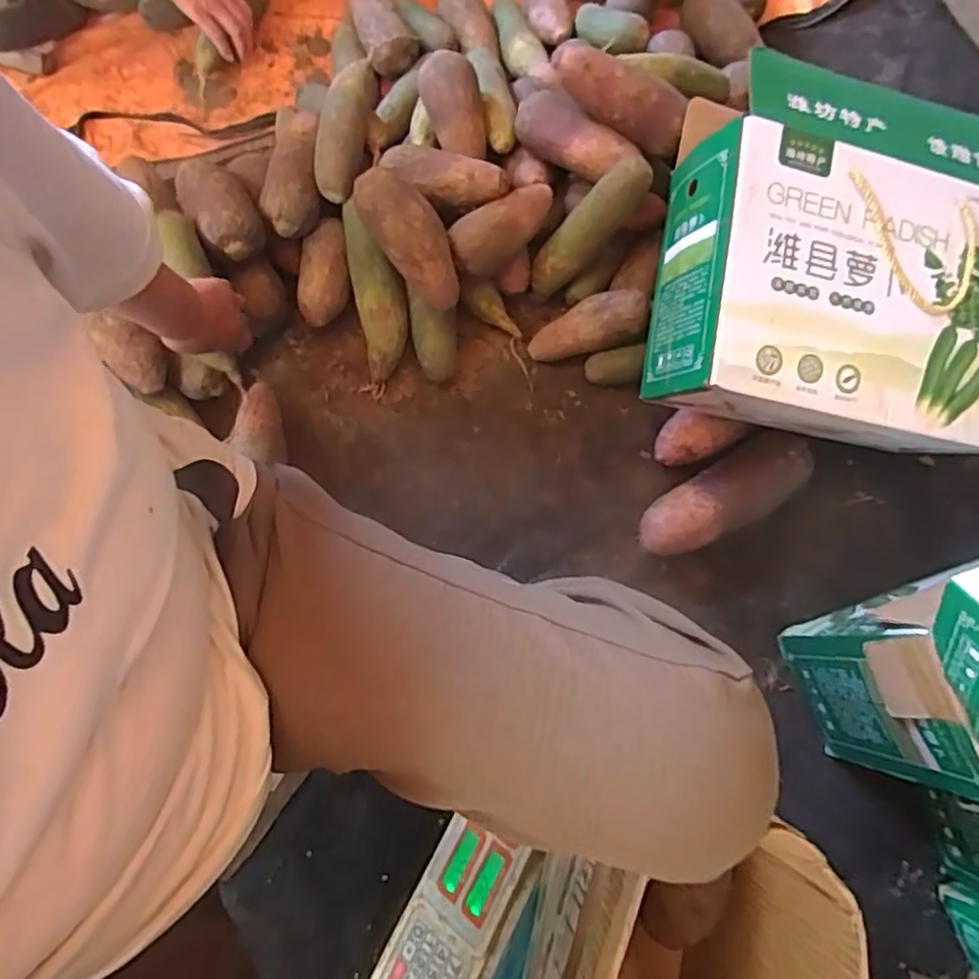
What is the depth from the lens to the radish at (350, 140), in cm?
81.0
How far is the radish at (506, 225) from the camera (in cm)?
80.6
